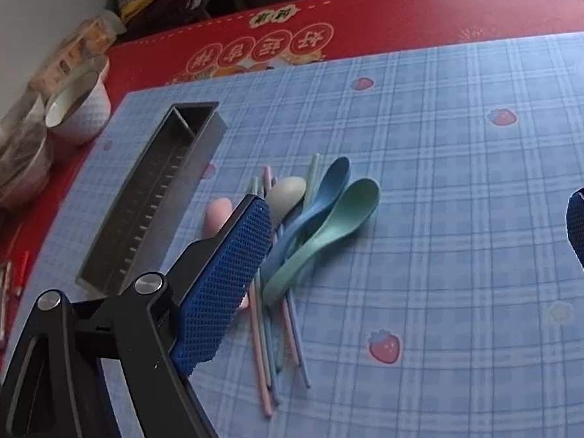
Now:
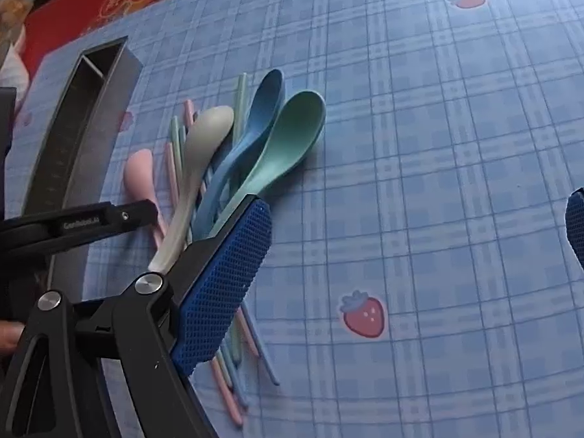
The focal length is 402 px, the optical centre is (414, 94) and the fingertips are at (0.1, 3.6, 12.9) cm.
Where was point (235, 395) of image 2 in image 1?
[271, 393]
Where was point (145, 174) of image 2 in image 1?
[223, 218]
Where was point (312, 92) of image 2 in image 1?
[371, 179]
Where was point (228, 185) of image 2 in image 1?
[295, 240]
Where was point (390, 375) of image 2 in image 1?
[395, 392]
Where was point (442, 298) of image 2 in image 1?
[443, 342]
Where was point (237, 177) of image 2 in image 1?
[304, 235]
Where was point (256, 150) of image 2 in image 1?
[322, 217]
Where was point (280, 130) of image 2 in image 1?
[343, 204]
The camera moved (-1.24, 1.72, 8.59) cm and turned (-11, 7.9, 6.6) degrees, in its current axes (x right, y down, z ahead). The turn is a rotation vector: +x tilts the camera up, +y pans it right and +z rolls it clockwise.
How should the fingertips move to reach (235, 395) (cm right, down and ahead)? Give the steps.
Same point in image 1: (271, 393)
Lens distortion: too large to triangulate
Estimated depth ≈ 17.6 cm
Right of the camera ≈ -11.0 cm
Down from the camera ≈ 18.5 cm
Offset = (right, down, depth) - fingertips = (-11.0, 18.5, 17.6) - (0.1, 3.6, 12.9) = (-11.1, 14.9, 4.7) cm
If I closed now, would that point be between the fingertips? no
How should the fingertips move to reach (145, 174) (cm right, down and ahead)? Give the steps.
Same point in image 1: (223, 218)
Lens distortion: too large to triangulate
Estimated depth ≈ 26.7 cm
Right of the camera ≈ -21.9 cm
Down from the camera ≈ 6.5 cm
Offset = (right, down, depth) - fingertips = (-21.9, 6.5, 26.7) - (0.1, 3.6, 12.9) = (-22.0, 2.9, 13.8) cm
If I closed now, would that point be between the fingertips? no
